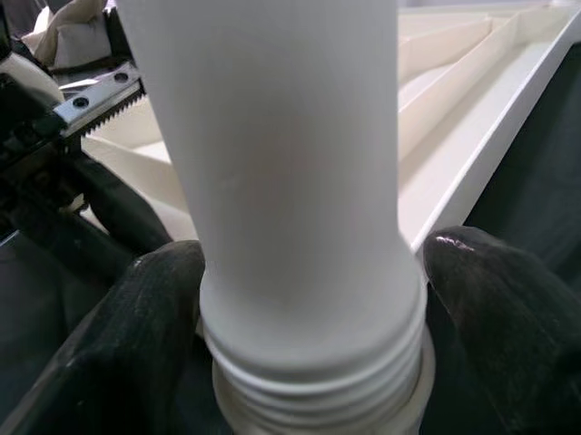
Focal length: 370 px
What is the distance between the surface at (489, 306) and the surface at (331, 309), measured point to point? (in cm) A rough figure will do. ~3 centimetres
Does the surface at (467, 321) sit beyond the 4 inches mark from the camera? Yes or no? no
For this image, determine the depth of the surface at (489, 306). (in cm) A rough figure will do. Somewhere near 7 centimetres.
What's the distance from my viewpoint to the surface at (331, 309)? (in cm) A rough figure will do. It's roughly 6 centimetres from the lens.
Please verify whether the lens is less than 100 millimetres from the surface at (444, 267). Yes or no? yes
